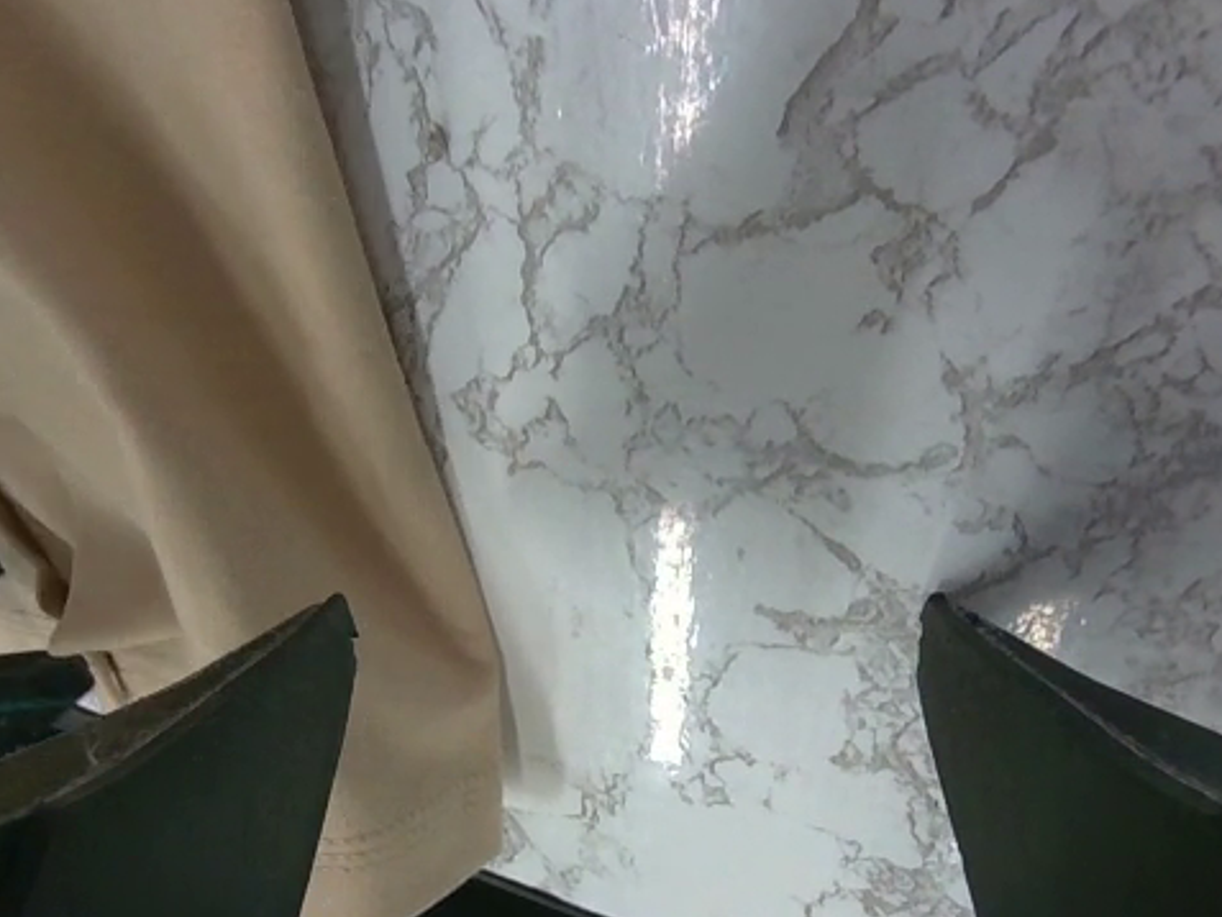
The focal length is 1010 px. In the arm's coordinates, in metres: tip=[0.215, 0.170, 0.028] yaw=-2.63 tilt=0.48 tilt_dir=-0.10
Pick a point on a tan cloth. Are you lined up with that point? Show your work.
Tan cloth: pixel (83, 172)
Going straight down, the gripper lands at: (680, 555)
Offset right in the image ≈ -0.096 m
Offset up in the image ≈ 0.055 m
Image right, in the arm's axes = (cos(yaw), sin(yaw)) = (cos(-2.63), sin(-2.63)) = (-0.872, -0.490)
Image up, in the arm's axes = (-sin(yaw), cos(yaw)) = (0.490, -0.872)
Move = offset right × image right + offset up × image up = -0.096 × (-0.872, -0.490) + 0.055 × (0.490, -0.872) = (0.111, -0.001) m
Goal = tip + move = (0.215, 0.170) + (0.111, -0.001) = (0.326, 0.169) m
Distance to move = √(0.111² + (-0.001)²) = 0.111 m
Lined up (within 0.02 m)? 0.111 ≥ 0.02, so no
